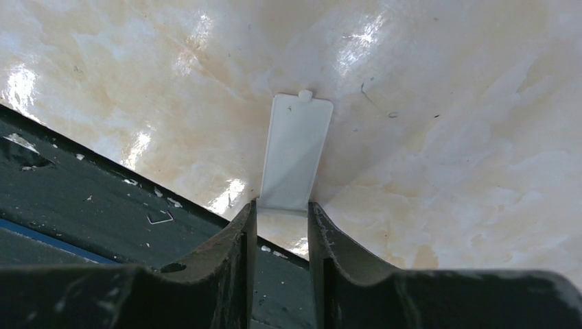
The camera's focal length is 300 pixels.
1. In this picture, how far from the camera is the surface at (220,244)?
3.6 inches
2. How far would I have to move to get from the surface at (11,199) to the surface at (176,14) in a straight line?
4.9 inches
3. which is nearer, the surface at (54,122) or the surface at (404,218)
The surface at (54,122)
